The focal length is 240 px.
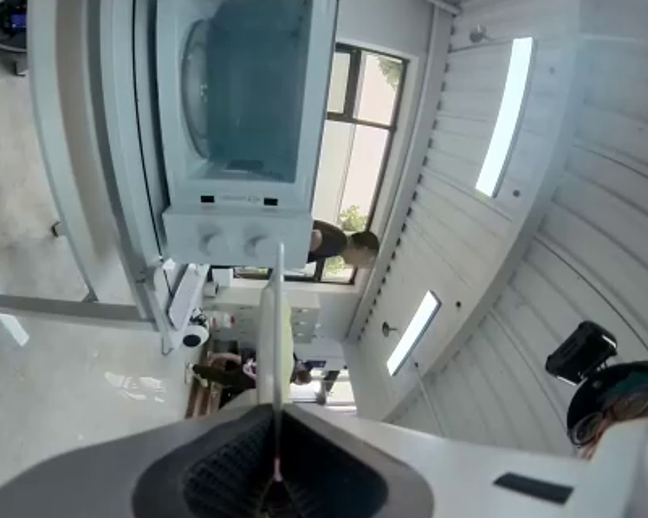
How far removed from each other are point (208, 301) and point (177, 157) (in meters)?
3.153

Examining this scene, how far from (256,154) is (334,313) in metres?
3.775

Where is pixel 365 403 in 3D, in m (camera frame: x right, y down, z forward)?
(0.703, 2.183, 3.401)

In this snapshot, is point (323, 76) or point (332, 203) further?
point (332, 203)

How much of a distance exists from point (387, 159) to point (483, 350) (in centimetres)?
239.7

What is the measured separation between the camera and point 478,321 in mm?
1964

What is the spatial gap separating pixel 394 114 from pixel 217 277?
3116 millimetres

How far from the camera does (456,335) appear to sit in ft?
6.679

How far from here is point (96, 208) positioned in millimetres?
366

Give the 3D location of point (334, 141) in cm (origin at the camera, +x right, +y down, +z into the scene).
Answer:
(15.7, -140.4, 286.6)

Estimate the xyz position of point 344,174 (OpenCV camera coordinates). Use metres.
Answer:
(0.272, -1.075, 3.101)

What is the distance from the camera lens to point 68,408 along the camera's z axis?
616mm

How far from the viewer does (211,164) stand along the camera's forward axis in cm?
39.8

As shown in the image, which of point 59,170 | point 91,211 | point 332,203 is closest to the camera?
point 59,170

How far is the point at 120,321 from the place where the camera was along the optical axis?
0.372 metres

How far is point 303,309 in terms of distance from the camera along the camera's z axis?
11.301 ft

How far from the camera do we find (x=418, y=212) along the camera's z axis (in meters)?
3.048

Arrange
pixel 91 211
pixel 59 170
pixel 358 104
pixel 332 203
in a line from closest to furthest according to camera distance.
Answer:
pixel 59 170 < pixel 91 211 < pixel 358 104 < pixel 332 203

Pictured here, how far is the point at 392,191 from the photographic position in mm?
3160

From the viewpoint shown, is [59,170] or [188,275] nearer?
[59,170]

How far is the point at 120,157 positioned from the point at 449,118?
3.052m

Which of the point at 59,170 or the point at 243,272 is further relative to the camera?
the point at 243,272

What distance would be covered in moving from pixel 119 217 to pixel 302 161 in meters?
0.271
